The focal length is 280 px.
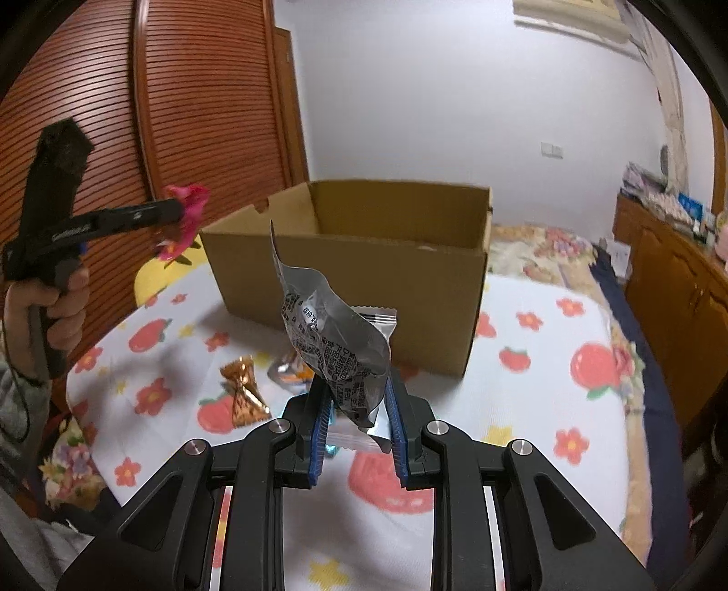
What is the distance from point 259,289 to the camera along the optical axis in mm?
281

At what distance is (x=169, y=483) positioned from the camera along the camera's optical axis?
0.157 ft

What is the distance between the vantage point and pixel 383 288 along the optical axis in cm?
20.8

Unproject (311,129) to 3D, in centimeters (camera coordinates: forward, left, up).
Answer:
(196.7, 36.7, 140.6)

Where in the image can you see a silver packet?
(337, 346)

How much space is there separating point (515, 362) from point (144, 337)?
0.464 m

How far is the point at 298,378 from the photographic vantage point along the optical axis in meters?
0.240

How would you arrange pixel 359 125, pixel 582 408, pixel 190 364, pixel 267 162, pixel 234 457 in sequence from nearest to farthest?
pixel 234 457 → pixel 582 408 → pixel 190 364 → pixel 267 162 → pixel 359 125

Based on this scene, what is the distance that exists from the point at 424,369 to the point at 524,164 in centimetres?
192.7

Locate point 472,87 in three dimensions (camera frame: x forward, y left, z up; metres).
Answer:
(1.332, -0.765, 1.409)

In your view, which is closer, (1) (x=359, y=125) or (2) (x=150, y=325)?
(2) (x=150, y=325)

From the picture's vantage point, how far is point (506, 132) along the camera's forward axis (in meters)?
1.420

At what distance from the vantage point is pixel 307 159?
7.030ft

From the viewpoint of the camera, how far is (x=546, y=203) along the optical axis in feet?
5.133

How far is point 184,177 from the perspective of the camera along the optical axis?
29.32 inches

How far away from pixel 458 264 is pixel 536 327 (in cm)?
17.3

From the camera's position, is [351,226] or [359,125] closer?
[351,226]

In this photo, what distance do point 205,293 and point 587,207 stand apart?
2234 millimetres
